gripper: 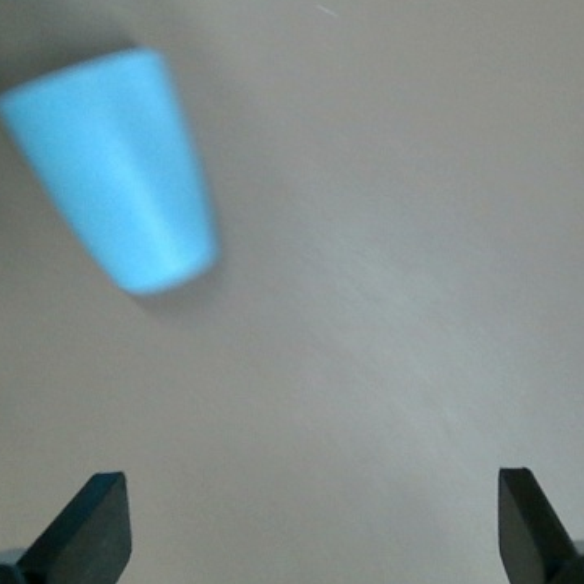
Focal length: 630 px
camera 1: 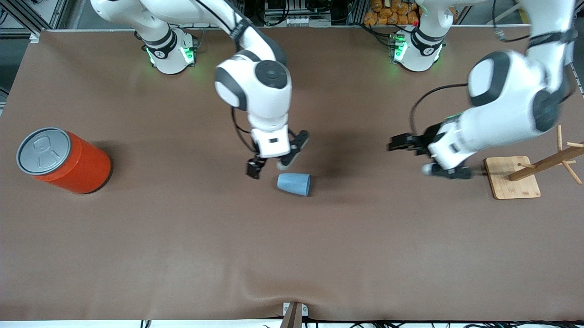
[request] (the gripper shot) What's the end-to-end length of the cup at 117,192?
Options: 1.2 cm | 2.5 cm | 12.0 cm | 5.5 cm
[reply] 12.0 cm
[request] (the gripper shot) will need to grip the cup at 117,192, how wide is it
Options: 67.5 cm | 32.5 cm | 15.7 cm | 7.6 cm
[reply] 7.6 cm
